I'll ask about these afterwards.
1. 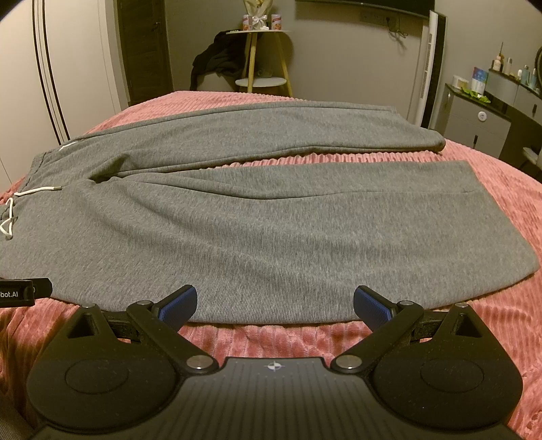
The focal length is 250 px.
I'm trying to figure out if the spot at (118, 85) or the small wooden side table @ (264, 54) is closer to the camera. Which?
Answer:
The spot at (118, 85)
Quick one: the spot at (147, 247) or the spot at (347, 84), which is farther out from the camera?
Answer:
The spot at (347, 84)
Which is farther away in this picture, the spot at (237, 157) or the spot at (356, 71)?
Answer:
The spot at (356, 71)
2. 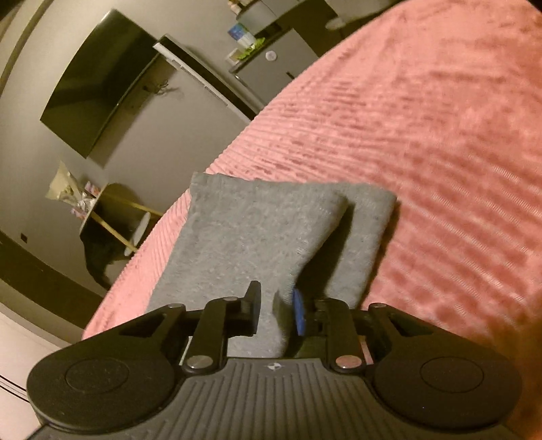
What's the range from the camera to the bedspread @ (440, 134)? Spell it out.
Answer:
Sixteen centimetres
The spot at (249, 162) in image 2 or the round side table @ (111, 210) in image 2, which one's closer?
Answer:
The spot at (249, 162) in image 2
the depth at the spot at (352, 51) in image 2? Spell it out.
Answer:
Thirty-two centimetres
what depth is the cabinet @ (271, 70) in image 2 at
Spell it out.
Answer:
One hundred ten centimetres
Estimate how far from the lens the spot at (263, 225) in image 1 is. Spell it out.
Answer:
Twenty-six centimetres
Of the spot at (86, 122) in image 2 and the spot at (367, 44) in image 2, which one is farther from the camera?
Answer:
The spot at (86, 122) in image 2
